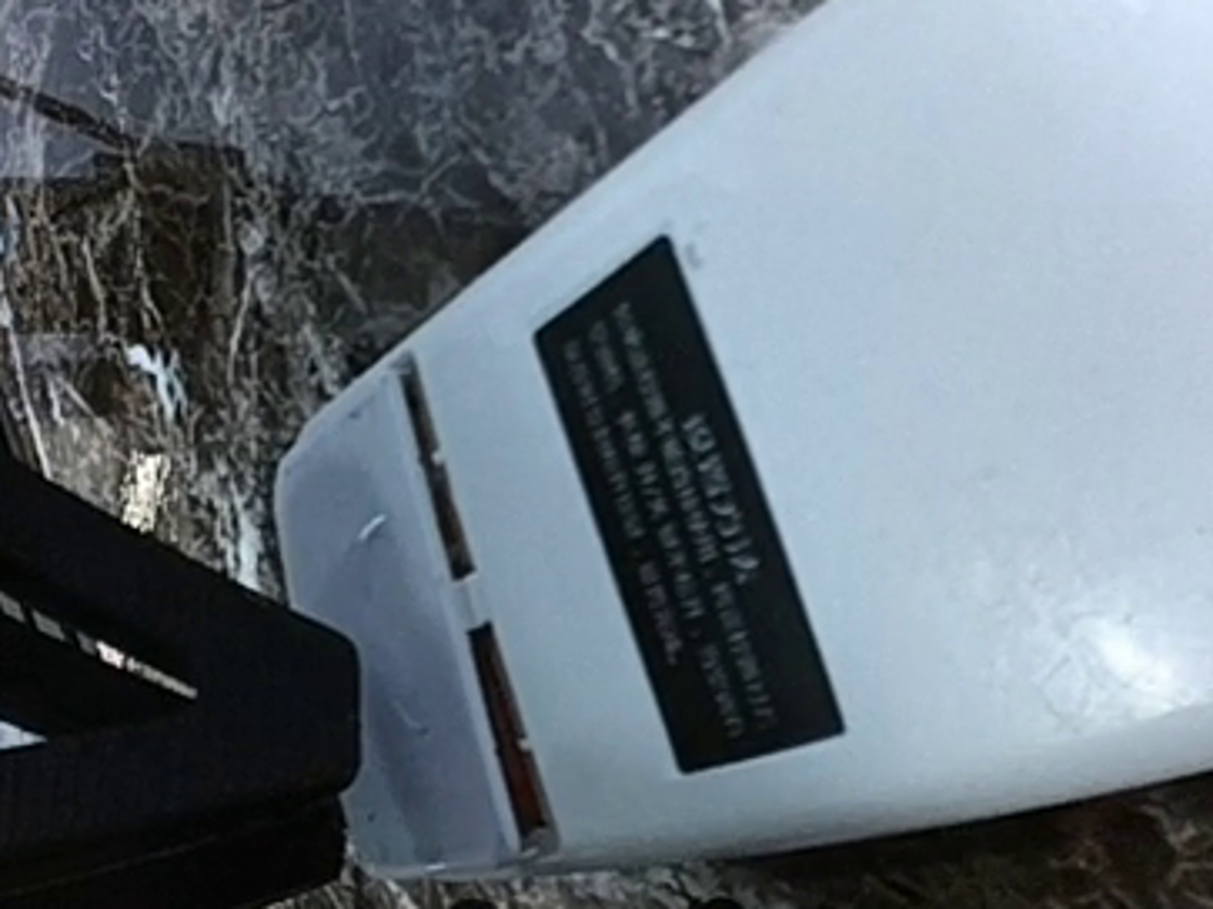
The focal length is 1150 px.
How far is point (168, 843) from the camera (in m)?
0.09
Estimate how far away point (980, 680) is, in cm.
6.4
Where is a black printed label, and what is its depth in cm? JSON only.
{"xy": [703, 573], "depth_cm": 8.0}
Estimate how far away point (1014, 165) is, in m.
0.06
